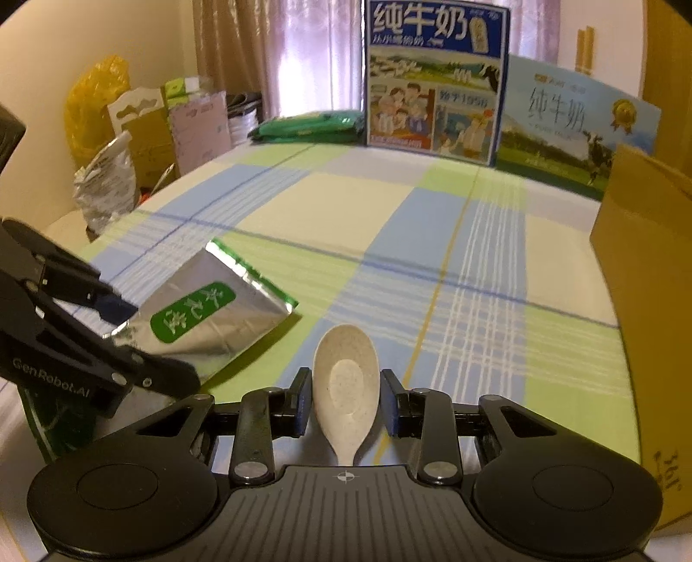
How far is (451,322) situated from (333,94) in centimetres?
142.7

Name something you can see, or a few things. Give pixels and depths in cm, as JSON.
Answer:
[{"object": "pouch", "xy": [208, 311], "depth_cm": 17.7}, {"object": "speckled beige spoon", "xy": [346, 385], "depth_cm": 14.3}]

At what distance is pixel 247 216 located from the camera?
0.34m

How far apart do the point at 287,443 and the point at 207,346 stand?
70 millimetres

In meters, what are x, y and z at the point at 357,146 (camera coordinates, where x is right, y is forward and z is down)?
(0.020, 0.523, -0.267)

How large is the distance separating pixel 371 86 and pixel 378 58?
51mm

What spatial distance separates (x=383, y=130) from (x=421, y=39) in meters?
0.17

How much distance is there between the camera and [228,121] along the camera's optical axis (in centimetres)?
118.3

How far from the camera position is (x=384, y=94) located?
0.45 m

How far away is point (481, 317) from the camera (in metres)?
0.22

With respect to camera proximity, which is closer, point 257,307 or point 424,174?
point 257,307

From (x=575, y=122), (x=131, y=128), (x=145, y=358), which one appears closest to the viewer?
(x=145, y=358)

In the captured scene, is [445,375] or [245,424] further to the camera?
[445,375]

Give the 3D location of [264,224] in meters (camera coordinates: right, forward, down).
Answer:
(-0.084, 0.326, -0.078)

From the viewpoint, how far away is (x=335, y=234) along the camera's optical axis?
1.007ft

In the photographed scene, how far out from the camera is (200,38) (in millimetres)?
1230

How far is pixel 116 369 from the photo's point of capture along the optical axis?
0.11 metres

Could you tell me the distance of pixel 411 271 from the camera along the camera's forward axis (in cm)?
26.4
